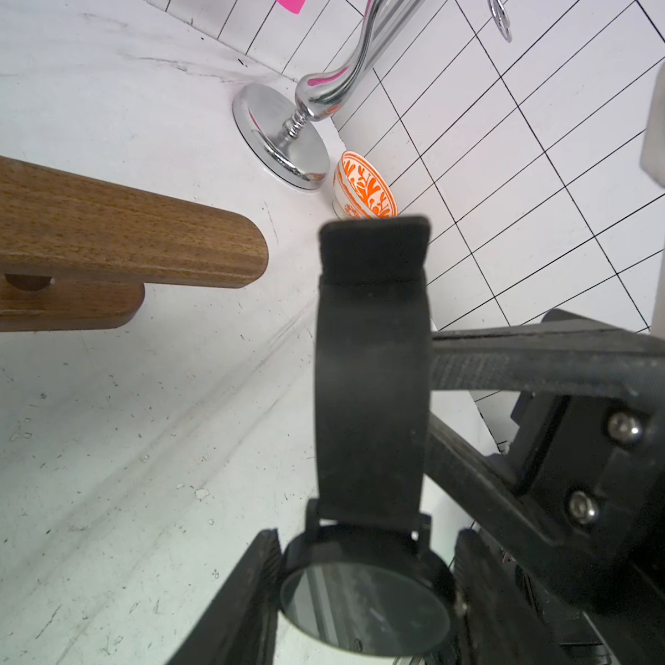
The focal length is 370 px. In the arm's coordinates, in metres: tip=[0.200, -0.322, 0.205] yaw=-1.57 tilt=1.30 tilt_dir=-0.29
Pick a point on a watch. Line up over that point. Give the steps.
Watch: at (369, 402)
Where the gripper would land: (360, 545)
Offset right in the image ≈ -0.028 m (as if seen from straight overhead; perspective puts the point's pixel right of the landing spot)
Offset up in the image ≈ 0.014 m
Image right, in the arm's axes = (cos(yaw), sin(yaw)) = (cos(-1.57), sin(-1.57)) = (0.001, -1.000)
Image up, in the arm's axes = (-sin(yaw), cos(yaw)) = (1.000, 0.001)
Move = offset right × image right + offset up × image up = -0.028 × (0.001, -1.000) + 0.014 × (1.000, 0.001) = (0.014, 0.028) m
New position = tip + move = (0.200, -0.322) + (0.014, 0.028) = (0.214, -0.294) m
Length of the move = √(0.014² + 0.028²) = 0.031 m
Lined up before the move (within 0.02 m)? 0.031 ≥ 0.02, so no
